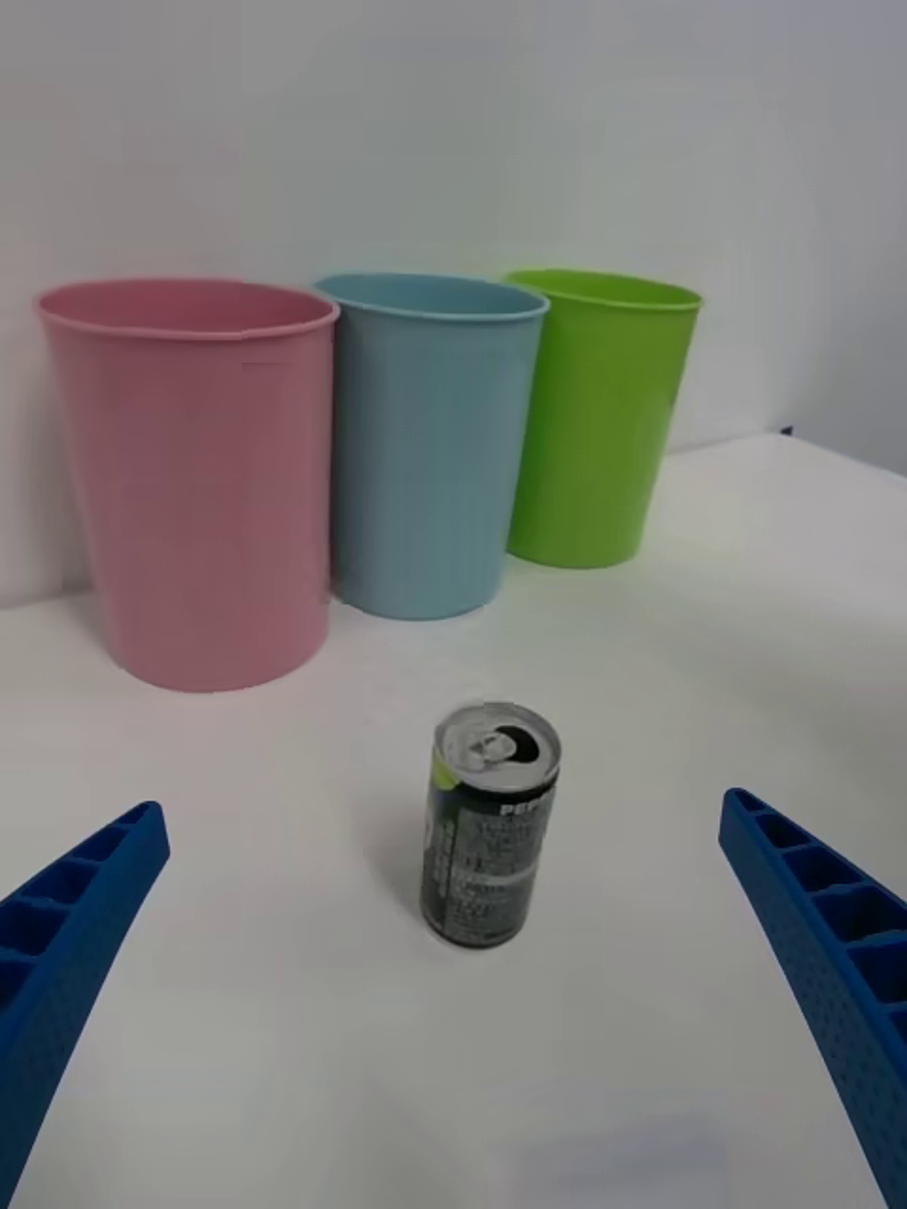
### Measure the pink bin at x=199, y=456 to the lime green bin at x=609, y=371, straight line.
~12.6 inches

### What's the actual width across the pink bin at x=199, y=456?
~5.6 inches

### Give the true size of the pink bin at x=199, y=456 along its longest axis.
~10.5 inches

### Guess how far the pink bin at x=199, y=456 is from the lens.
~15.4 inches

